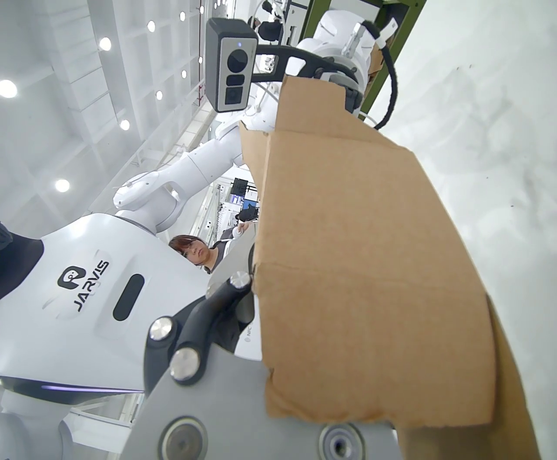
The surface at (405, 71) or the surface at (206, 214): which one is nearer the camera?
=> I'd say the surface at (405, 71).
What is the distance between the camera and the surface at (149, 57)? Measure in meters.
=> Around 4.41 meters.
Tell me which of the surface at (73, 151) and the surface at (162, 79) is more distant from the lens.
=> The surface at (162, 79) is farther.
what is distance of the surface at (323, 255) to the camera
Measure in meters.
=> I'd estimate 0.06 meters.
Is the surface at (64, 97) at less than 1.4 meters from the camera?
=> No.
